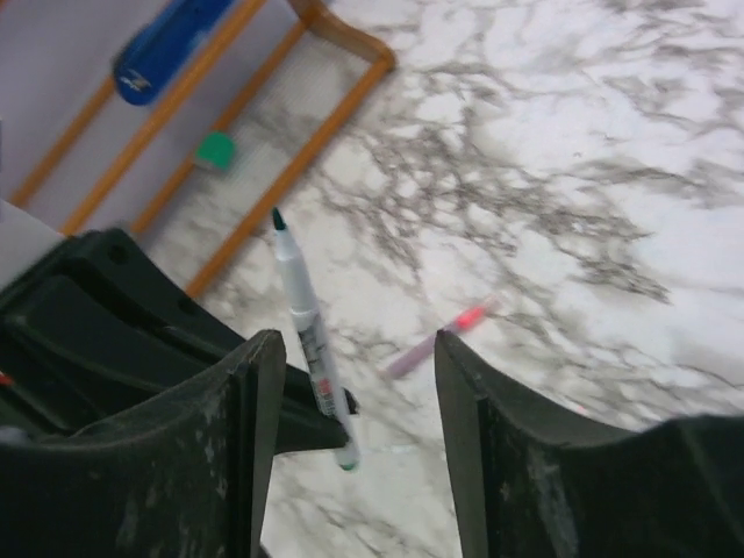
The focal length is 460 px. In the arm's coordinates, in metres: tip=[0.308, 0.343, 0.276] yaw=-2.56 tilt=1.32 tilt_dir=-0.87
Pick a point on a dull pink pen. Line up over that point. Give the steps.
Dull pink pen: at (403, 365)
Spot straight below the gripper: (507, 425)
Error right in the image ≈ -0.085 m
Error up in the image ≈ 0.057 m
Image right, in the arm's axes = (cos(yaw), sin(yaw)) = (cos(-2.56), sin(-2.56)) = (-0.836, -0.549)
Image up, in the arm's axes = (-sin(yaw), cos(yaw)) = (0.549, -0.836)
Move = error right × image right + error up × image up = -0.085 × (-0.836, -0.549) + 0.057 × (0.549, -0.836) = (0.102, -0.001) m
Target = tip + move = (0.308, 0.343) + (0.102, -0.001) = (0.410, 0.342) m
Length of the move = √(0.102² + (-0.001)²) = 0.102 m
Lined up before the move (within 0.02 m)? 0.102 ≥ 0.02, so no
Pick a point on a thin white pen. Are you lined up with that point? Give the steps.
Thin white pen: at (291, 262)
Spot straight below the gripper: (507, 425)
Error right in the image ≈ -0.006 m
Error up in the image ≈ 0.017 m
Image right, in the arm's axes = (cos(yaw), sin(yaw)) = (cos(-2.56), sin(-2.56)) = (-0.836, -0.549)
Image up, in the arm's axes = (-sin(yaw), cos(yaw)) = (0.549, -0.836)
Move = error right × image right + error up × image up = -0.006 × (-0.836, -0.549) + 0.017 × (0.549, -0.836) = (0.014, -0.011) m
Target = tip + move = (0.308, 0.343) + (0.014, -0.011) = (0.322, 0.332) m
Length of the move = √(0.014² + (-0.011)²) = 0.018 m
Lined up (within 0.02 m)? 0.018 < 0.02, so yes
